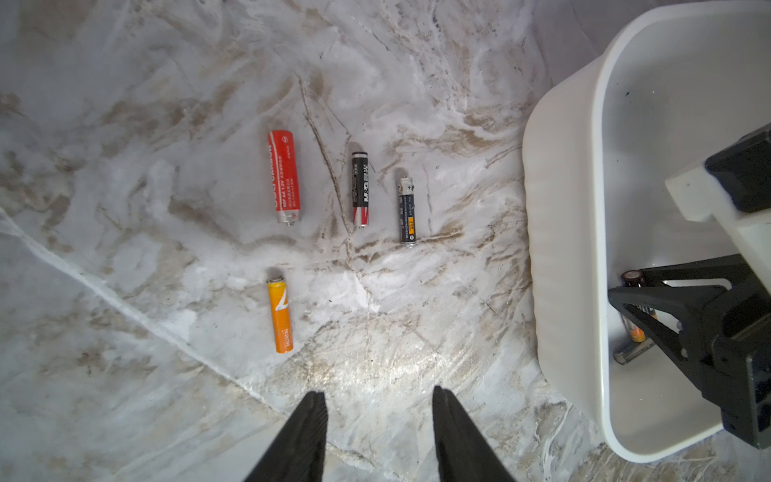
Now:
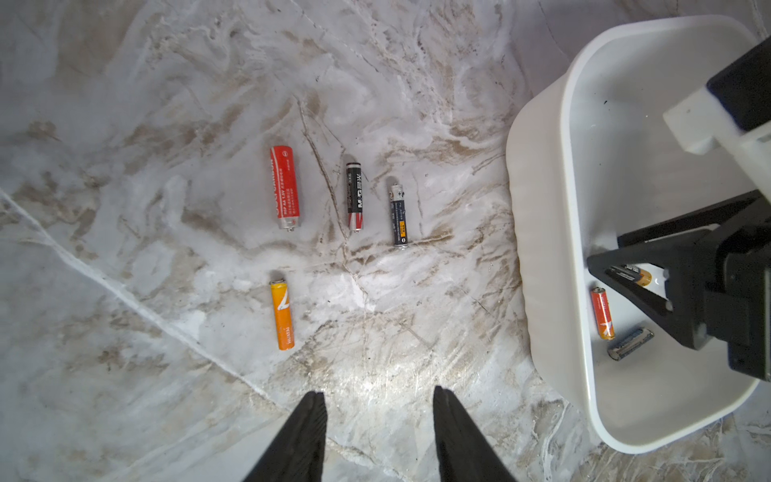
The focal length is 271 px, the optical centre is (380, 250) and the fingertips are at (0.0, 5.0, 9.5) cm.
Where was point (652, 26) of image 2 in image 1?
[687, 10]
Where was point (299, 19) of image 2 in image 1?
out of view
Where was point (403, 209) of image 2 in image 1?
[412, 204]
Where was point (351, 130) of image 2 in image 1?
[358, 115]
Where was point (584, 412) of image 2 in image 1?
[594, 419]
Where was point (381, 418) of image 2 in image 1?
[383, 422]
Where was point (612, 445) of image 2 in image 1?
[620, 453]
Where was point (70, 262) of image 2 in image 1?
[42, 256]
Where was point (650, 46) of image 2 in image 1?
[682, 32]
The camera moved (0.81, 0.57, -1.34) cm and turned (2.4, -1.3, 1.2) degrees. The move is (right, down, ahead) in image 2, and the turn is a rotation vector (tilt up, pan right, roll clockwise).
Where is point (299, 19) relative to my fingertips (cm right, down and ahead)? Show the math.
Same point in image 1: out of view, so can't triangulate
Depth by eye ≈ 17.3 cm
Right of the camera ≈ -5.2 cm
Down from the camera ≈ -13.9 cm
Offset = (right, down, depth) − fingertips = (-5.2, -13.9, 17.3) − (0.0, 5.0, 9.5) = (-5.2, -18.9, 7.8) cm
Is that point where the fingertips would close? no
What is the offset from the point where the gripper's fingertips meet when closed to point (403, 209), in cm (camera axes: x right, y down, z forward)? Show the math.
Same point in image 1: (412, 204)
Lens distortion: small
With the camera's turn undone = (412, 204) rotated by (-2.4, 1.3, -1.2) degrees = (417, 215)
Parallax in x = 417 − 403 = 14 px
Pixels from centre = 417 − 380 = 37 px
Depth = (focal length × move right − pixels from centre × move ahead) ÷ parallax = (271 × 0.81 − 37 × (-1.34)) ÷ 14 = (219.51 − (-49.58)) ÷ 14 = 269.09 ÷ 14 = 19.2 cm
Right of the camera = (x − centre x) × depth ÷ focal length = (403 − 380) × 19.2 ÷ 271 = 1.6 cm
Down from the camera = (y − centre y) × depth ÷ focal length = (209 − 250) × 19.2 ÷ 271 = -2.9 cm
Offset = (right, down, depth) − fingertips = (1.6, -2.9, 19.2) − (0.0, 5.0, 9.5) = (1.6, -7.9, 9.7) cm
Is that point where the fingertips would close? no
